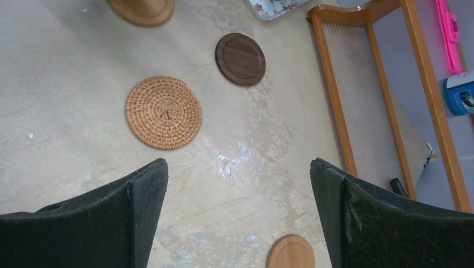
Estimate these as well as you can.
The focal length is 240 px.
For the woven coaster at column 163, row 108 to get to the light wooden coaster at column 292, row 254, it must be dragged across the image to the right.
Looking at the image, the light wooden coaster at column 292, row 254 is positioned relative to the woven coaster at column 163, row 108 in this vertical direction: down.
